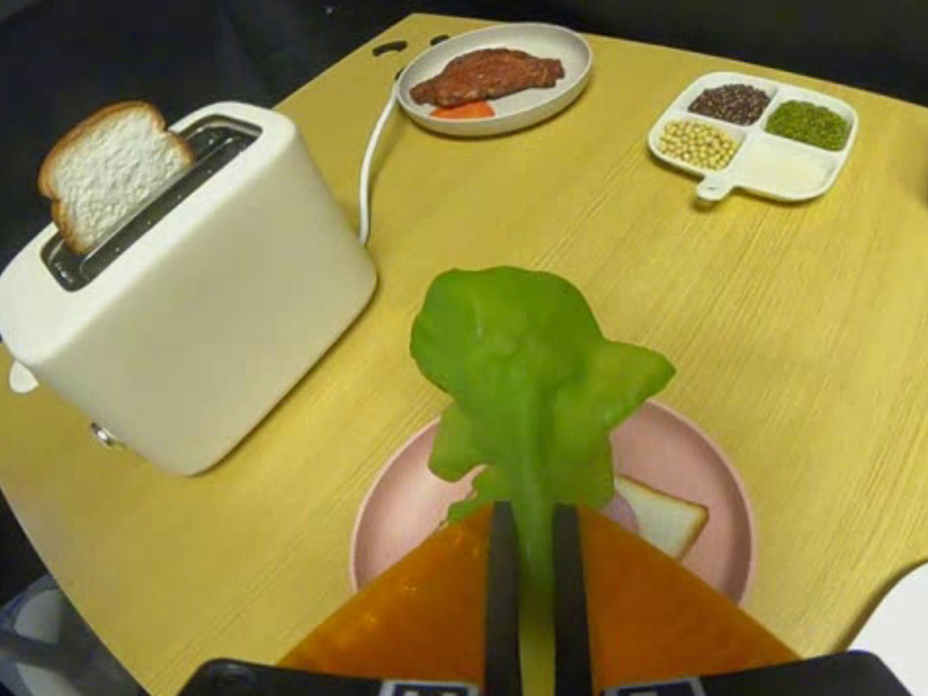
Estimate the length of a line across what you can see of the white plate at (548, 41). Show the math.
True size ≈ 21.0 cm
Edge pixels: (397, 104), (592, 55)
Size in pixels = √((592 - 397)² + (104 - 55)²) = 201 px
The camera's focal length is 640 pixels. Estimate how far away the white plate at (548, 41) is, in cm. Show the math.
Distance = focal length × true size / size in pixels = 640 × 21.0 / 201 = 66.9 cm
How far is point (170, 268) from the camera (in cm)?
28.7
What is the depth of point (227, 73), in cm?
95.3
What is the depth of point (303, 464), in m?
0.360
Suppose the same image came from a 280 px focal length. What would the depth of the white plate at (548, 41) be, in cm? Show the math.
Distance = focal length × true size / size in pixels = 280 × 21.0 / 201 = 29.3 cm
